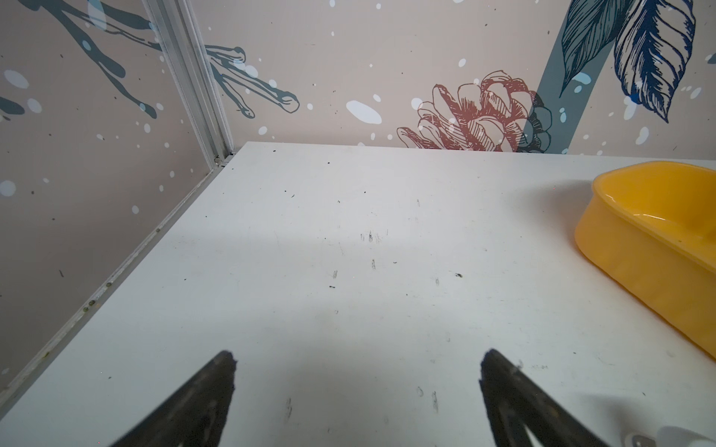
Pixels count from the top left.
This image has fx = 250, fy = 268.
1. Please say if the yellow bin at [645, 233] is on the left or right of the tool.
Right
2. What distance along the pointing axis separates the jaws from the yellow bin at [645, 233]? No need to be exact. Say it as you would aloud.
One hundred nine millimetres
